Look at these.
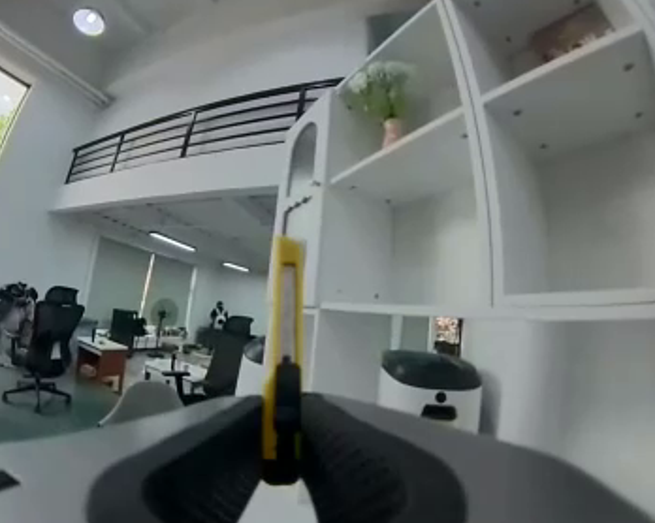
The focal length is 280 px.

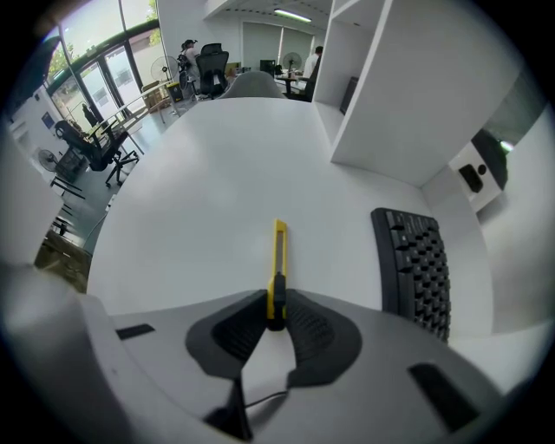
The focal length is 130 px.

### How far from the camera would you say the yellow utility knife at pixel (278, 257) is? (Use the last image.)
Around 0.12 m.

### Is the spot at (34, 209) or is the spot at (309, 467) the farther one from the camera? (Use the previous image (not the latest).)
The spot at (34, 209) is the farther one.

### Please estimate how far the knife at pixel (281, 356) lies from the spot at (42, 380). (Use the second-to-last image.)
Estimated: 3.56 m.

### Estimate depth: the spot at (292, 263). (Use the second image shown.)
The spot at (292, 263) sits about 0.12 m away.

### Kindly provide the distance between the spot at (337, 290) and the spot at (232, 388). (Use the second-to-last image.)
Roughly 1.44 m in a straight line.

